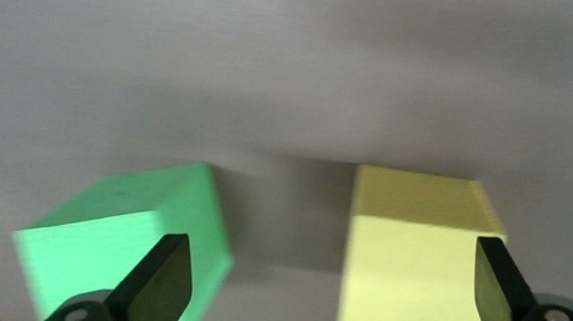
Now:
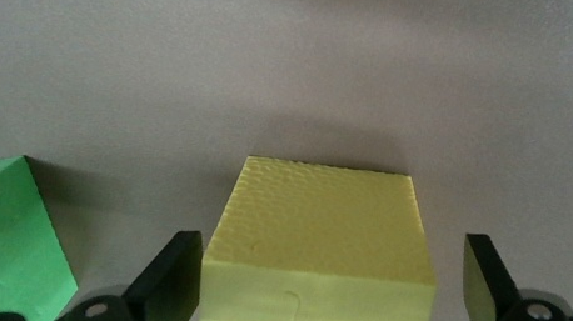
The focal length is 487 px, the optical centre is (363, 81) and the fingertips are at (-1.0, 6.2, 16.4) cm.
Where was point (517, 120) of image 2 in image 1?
[552, 140]
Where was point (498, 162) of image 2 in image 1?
[541, 171]
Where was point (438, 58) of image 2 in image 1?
[493, 95]
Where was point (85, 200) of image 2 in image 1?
[246, 195]
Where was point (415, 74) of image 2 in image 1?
[478, 105]
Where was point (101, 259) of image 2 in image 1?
[252, 240]
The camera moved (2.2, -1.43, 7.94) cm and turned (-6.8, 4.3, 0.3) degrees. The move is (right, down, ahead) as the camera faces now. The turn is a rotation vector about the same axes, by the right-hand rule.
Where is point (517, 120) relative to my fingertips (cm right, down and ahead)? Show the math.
In image 1: (552, 140)
Lens distortion: small
Without the rotation = (552, 140) rotated by (6.8, -4.3, -0.3) degrees = (510, 80)
Shift in y = 80 - 120 = -40 px
Pixels from centre = 80 - 81 = -1 px
Depth = (focal length * move down - pixels from centre * move ahead) / shift = (487 * (-1.43) - (-1) * 7.94) / (-40) = (-696.41 - (-7.94)) / (-40) = -688.47 / (-40) = 17.2 cm
Right of the camera = (x - centre x) * depth / focal length = (517 - 363) * 17.2 / 487 = 5.4 cm
Down from the camera = (y - centre y) * depth / focal length = (120 - 81) * 17.2 / 487 = 1.4 cm
From the fingertips = (right, down, depth) - fingertips = (5.4, 1.4, 17.2) - (-1.0, 6.2, 16.4) = (6.4, -4.8, 0.8) cm
Between the fingers? no
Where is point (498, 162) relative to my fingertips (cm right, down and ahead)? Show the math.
In image 1: (541, 171)
Lens distortion: small
Without the rotation = (541, 171) rotated by (6.8, -4.3, -0.3) degrees = (499, 110)
Shift in y = 110 - 162 = -52 px
Pixels from centre = 110 - 81 = 29 px
Depth = (focal length * move down - pixels from centre * move ahead) / shift = (487 * (-1.43) - 29 * 7.94) / (-52) = (-696.41 - 230.26) / (-52) = -926.67 / (-52) = 17.8 cm
Right of the camera = (x - centre x) * depth / focal length = (498 - 363) * 17.8 / 487 = 4.9 cm
Down from the camera = (y - centre y) * depth / focal length = (162 - 81) * 17.8 / 487 = 3.0 cm
From the fingertips = (right, down, depth) - fingertips = (4.9, 3.0, 17.8) - (-1.0, 6.2, 16.4) = (5.9, -3.2, 1.4) cm
Between the fingers? no
